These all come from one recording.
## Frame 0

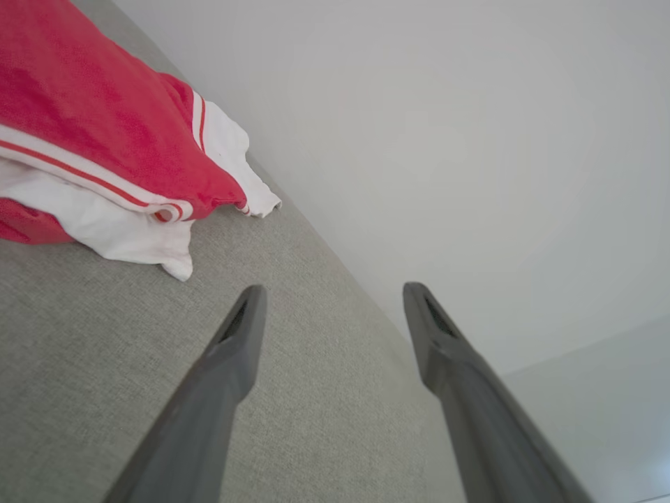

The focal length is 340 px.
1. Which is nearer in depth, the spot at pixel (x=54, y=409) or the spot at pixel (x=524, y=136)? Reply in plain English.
Looks like the spot at pixel (x=54, y=409).
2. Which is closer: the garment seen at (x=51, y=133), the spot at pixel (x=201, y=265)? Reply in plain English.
The garment seen at (x=51, y=133), I think.
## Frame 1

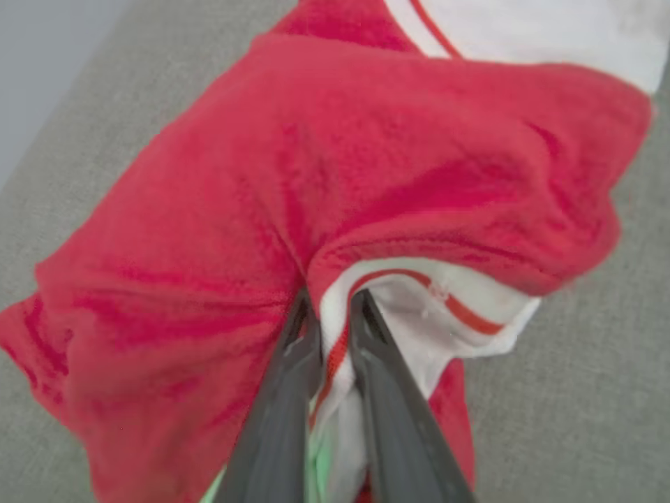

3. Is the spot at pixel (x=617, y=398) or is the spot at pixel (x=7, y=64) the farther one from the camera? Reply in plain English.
It's the spot at pixel (x=7, y=64).
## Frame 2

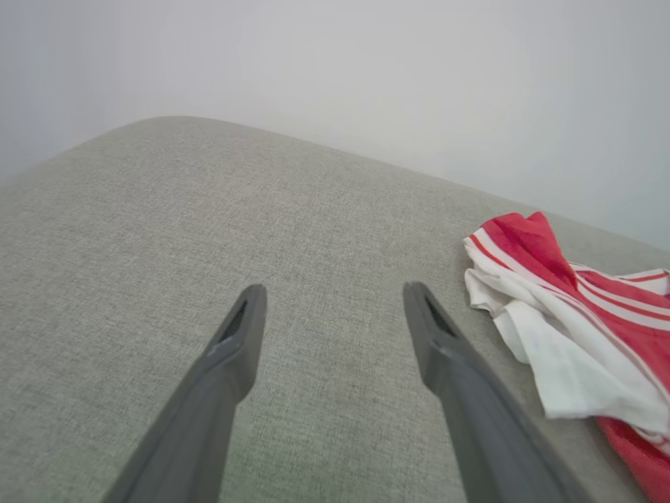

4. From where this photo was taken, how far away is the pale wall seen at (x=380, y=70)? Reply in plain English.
It's roughly 46.9 cm from the lens.
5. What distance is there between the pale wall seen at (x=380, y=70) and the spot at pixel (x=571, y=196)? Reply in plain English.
approx 34.8 cm
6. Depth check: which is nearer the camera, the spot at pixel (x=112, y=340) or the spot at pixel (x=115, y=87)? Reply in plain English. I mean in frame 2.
That would be the spot at pixel (x=112, y=340).
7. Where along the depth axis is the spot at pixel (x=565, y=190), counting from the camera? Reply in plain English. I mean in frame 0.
57.1 cm from the camera.
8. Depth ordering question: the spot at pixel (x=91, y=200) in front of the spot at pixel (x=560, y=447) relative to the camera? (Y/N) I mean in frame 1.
N
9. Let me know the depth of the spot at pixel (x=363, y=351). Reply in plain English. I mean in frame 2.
I'd estimate 18.2 cm.
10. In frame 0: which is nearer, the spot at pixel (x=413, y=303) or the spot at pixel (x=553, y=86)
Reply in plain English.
The spot at pixel (x=413, y=303) sits closer.
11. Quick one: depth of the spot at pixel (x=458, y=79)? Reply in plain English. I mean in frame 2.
It's about 45.6 cm away.
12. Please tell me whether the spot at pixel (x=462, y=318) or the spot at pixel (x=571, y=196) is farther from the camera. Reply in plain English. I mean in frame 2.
the spot at pixel (x=571, y=196)
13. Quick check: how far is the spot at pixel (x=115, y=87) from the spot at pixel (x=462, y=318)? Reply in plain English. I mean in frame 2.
It's about 64.5 cm.
